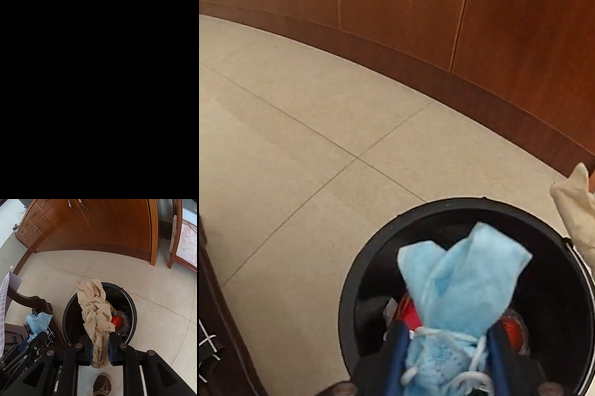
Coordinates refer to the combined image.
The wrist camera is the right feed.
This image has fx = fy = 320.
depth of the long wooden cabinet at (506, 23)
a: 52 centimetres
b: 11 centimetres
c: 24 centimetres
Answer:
a
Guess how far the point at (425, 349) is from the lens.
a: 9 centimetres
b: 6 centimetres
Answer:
a
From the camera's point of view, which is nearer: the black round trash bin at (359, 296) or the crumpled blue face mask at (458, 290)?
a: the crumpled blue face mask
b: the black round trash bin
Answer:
a
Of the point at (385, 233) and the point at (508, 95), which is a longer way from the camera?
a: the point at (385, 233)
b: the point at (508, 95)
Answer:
b
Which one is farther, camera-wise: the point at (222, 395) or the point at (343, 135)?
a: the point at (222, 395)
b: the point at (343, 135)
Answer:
b
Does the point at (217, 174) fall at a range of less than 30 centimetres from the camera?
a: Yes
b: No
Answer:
b
